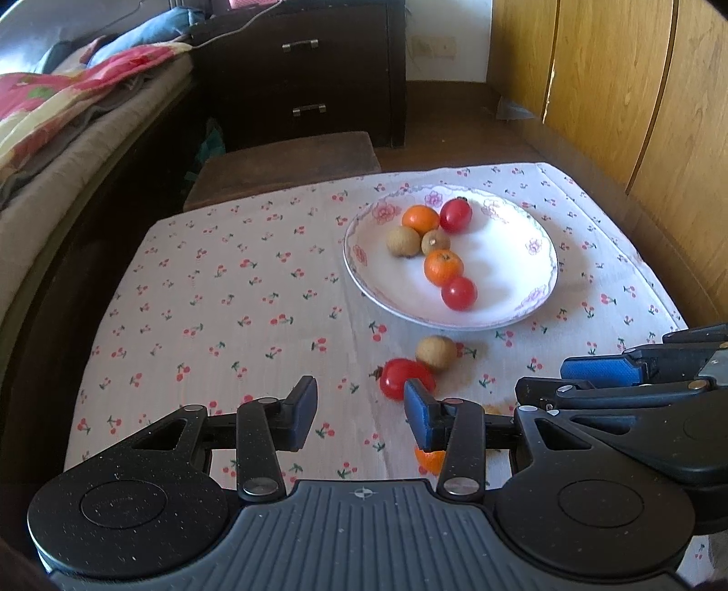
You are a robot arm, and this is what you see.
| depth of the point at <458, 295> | 24.9 cm |
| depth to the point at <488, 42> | 99.0 cm |
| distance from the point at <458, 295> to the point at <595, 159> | 82.0 cm |
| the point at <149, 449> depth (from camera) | 7.2 cm |
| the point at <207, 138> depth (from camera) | 74.2 cm |
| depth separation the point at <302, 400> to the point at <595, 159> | 58.3 cm |
